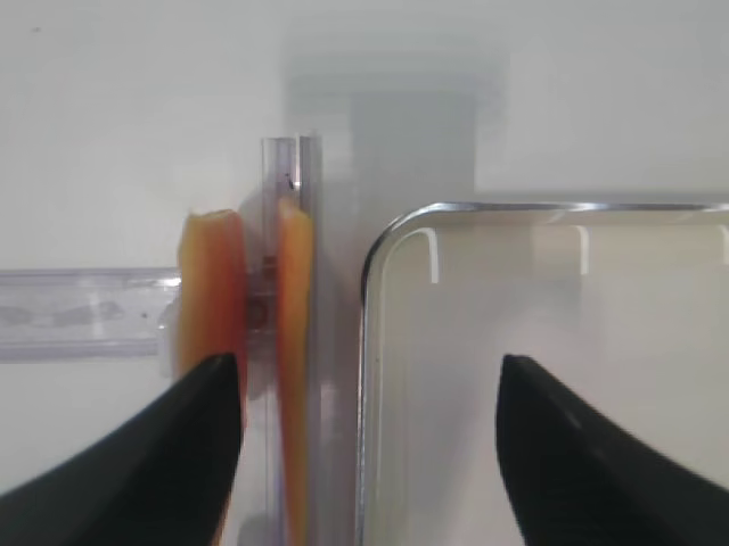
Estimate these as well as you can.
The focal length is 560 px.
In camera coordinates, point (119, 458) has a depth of 0.077 metres.
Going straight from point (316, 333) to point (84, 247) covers 0.094 metres.
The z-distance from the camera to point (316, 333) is 0.228 metres.
